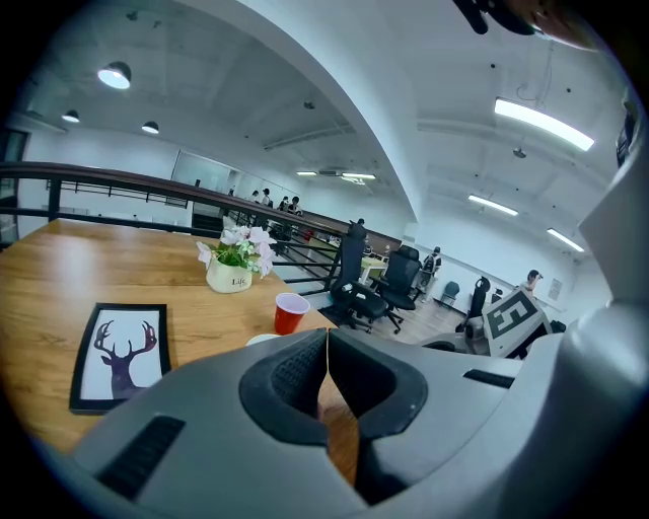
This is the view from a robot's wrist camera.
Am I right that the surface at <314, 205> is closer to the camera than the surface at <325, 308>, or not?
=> No
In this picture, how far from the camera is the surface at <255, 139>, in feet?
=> Around 14.2 ft
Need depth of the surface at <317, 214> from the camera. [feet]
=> Around 18.4 ft
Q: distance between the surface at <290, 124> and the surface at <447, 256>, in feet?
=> Around 19.5 ft
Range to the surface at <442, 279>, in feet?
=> Around 13.2 ft
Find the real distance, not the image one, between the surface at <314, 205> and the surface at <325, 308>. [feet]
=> Around 15.2 ft
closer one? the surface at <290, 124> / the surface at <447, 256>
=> The surface at <290, 124>
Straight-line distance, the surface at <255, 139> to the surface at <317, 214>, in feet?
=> Around 11.8 ft
